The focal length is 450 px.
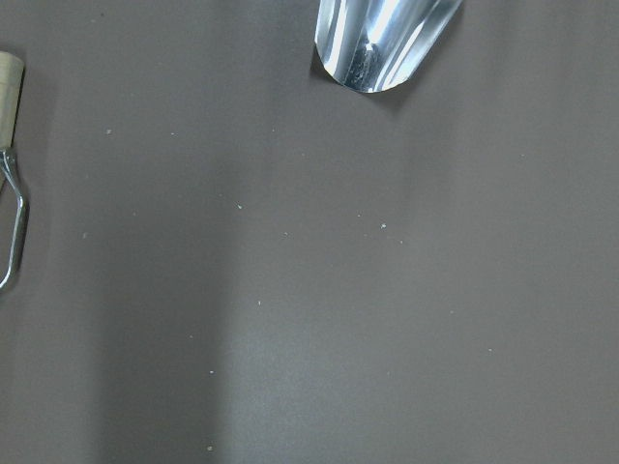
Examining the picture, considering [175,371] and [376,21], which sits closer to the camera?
[376,21]

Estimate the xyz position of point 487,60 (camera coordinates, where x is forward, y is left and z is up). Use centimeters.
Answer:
(31.8, -12.6, 12.1)

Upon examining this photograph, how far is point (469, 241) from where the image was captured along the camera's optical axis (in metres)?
0.324

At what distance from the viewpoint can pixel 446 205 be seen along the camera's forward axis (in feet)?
1.055

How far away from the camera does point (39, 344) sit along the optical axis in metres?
0.313

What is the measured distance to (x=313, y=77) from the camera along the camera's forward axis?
1.027 feet

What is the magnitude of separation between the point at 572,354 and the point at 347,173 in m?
0.214

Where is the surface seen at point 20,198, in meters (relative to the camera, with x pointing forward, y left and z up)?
(0.304, 0.198, 0.022)

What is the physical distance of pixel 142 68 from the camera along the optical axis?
12.10 inches

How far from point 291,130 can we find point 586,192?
8.63 inches

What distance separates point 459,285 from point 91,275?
26.2 cm

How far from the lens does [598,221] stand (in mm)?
327

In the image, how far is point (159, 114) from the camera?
1.015 ft

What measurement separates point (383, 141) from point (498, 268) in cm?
12.5

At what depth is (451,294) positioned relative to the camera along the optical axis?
0.325m

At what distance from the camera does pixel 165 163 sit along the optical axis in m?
0.311

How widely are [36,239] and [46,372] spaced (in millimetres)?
94

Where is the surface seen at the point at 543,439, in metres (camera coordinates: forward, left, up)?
(0.333, -0.174, -0.156)

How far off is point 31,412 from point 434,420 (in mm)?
289

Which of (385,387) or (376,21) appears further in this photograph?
(385,387)
